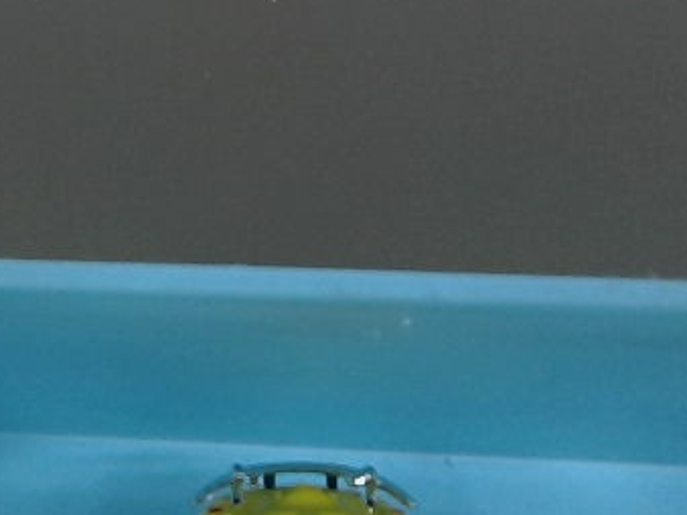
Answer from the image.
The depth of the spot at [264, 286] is 13.9 centimetres.
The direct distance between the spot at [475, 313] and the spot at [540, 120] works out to 12.5 centimetres.
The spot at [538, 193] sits 25.0 centimetres from the camera.
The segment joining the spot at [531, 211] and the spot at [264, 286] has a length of 12.5 centimetres.
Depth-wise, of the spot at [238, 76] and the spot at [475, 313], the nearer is the spot at [475, 313].
